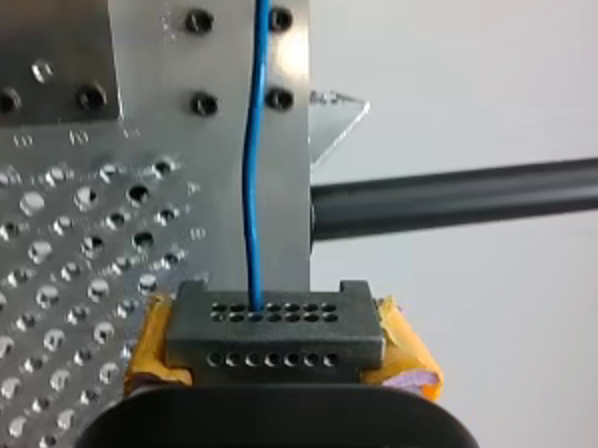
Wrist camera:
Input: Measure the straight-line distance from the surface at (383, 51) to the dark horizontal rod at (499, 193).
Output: 0.095 m.
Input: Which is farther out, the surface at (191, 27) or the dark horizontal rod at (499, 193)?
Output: The dark horizontal rod at (499, 193).
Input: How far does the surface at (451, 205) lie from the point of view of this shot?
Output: 0.313 m.
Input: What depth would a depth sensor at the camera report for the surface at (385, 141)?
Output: 0.311 m.
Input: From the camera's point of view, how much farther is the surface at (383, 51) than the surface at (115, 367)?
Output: 0.043 m.
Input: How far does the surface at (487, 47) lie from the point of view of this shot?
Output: 0.316 m.
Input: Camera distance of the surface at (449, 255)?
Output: 0.328 m.
